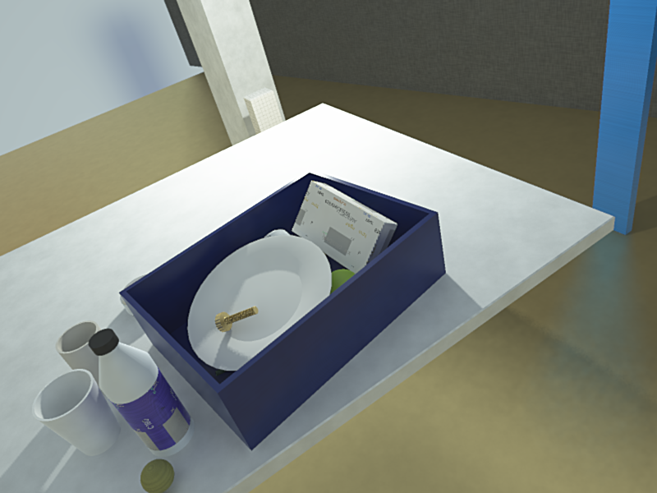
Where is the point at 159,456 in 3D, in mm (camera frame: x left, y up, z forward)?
(223, -277, 670)

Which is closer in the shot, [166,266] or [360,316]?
[360,316]

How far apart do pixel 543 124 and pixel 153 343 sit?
2.42 metres

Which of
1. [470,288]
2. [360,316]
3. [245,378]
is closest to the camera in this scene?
[245,378]

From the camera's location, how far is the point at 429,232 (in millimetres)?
752

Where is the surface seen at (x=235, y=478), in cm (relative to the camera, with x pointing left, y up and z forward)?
(11.4, -28.3, 62.0)

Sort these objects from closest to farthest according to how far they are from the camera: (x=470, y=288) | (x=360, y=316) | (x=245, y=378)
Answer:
1. (x=245, y=378)
2. (x=360, y=316)
3. (x=470, y=288)

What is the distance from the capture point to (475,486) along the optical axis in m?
1.28

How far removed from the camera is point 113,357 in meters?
0.58

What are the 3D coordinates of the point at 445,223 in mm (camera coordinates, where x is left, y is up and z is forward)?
(-212, 41, 922)

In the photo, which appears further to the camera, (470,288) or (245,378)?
(470,288)

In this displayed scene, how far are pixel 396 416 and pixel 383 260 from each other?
36.64 inches

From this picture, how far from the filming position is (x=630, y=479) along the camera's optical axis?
1.21 meters

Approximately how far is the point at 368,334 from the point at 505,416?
87.5 cm

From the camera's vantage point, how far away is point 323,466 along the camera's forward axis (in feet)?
4.66

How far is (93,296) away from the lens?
3.301 ft

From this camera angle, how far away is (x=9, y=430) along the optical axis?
2.535 ft

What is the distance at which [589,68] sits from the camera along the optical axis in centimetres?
251.7

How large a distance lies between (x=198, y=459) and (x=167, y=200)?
0.76 meters

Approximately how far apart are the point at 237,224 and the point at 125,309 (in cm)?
28.0

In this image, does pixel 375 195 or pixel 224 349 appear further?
pixel 375 195

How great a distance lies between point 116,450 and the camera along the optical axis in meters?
0.69

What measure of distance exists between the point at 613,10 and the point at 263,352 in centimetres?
151.6
